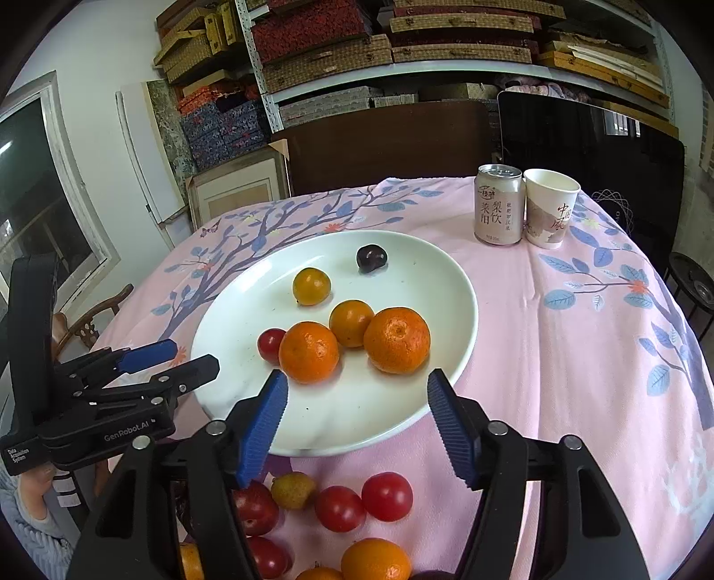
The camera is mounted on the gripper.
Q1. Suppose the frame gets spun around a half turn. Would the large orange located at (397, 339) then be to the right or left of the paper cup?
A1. Right

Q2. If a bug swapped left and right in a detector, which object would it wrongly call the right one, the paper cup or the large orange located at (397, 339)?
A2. The large orange

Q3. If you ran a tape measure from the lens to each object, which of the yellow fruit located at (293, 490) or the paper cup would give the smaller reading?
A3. The yellow fruit

